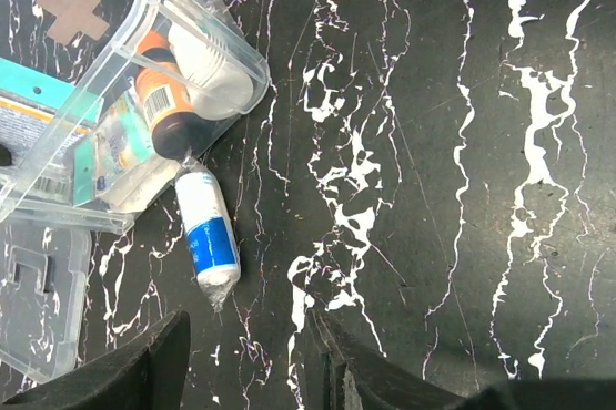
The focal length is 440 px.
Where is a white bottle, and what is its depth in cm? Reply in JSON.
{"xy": [203, 209], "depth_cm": 31.5}
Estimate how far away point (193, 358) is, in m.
0.352
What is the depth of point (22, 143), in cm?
30.3
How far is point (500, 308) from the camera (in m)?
0.232
